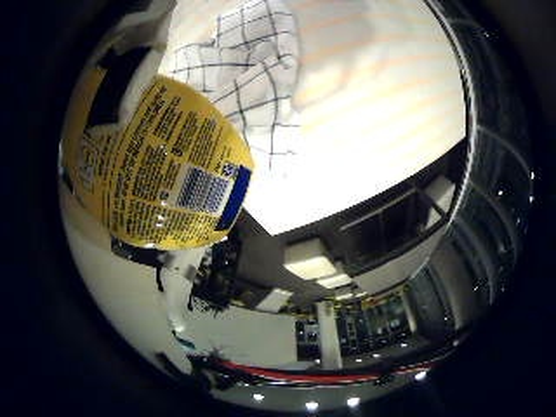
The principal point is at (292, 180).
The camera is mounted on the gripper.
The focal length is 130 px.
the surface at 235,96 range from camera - 18.0 centimetres.
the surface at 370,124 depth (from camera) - 27.2 centimetres.
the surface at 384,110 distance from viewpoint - 25.6 centimetres.
